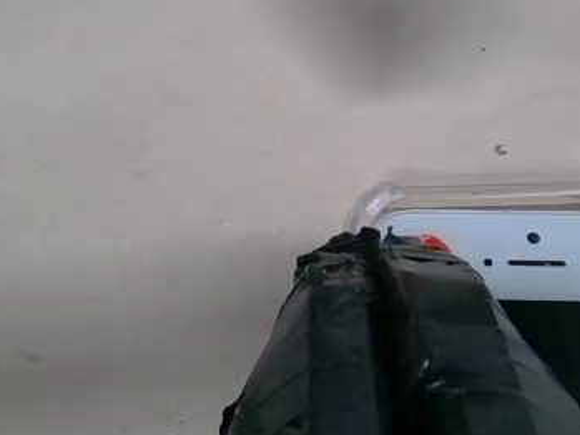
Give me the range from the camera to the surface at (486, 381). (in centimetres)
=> 6.0 cm.
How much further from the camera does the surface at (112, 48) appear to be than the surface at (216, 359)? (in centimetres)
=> 2.2 cm.
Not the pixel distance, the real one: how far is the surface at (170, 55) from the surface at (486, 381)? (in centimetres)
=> 8.5 cm.
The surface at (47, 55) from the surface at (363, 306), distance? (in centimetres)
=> 8.3 cm.
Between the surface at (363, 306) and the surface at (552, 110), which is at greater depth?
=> The surface at (552, 110).
